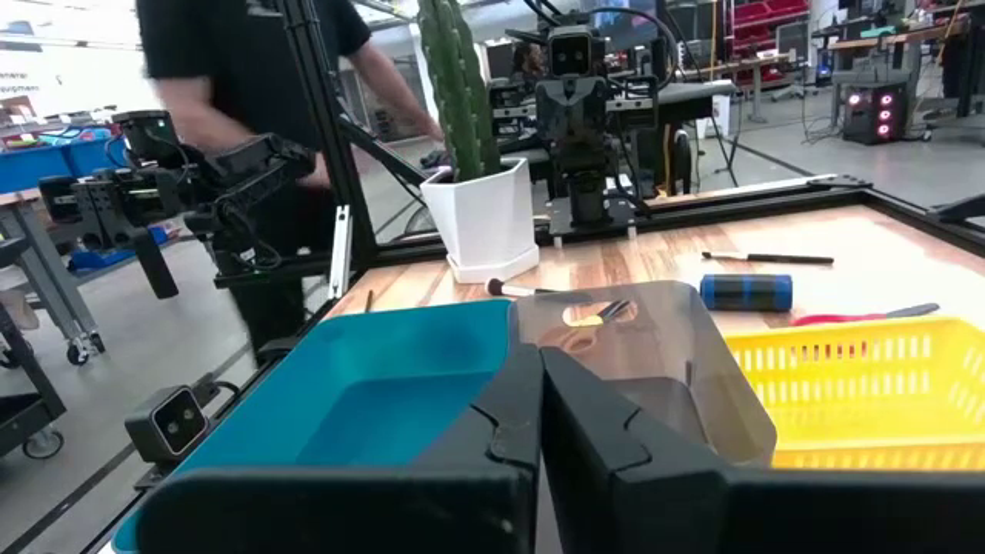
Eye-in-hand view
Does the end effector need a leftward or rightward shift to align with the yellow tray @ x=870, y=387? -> right
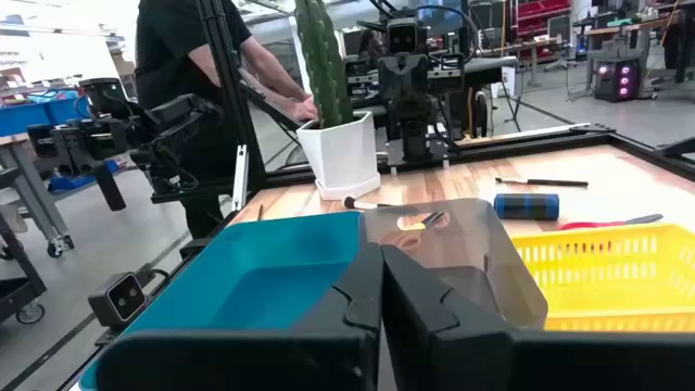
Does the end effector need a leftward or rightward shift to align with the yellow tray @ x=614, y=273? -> right
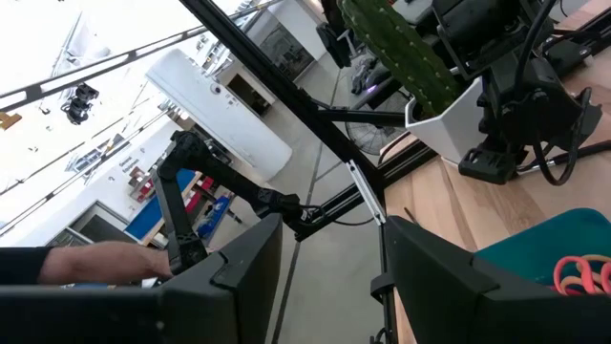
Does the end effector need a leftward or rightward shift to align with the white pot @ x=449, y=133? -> right
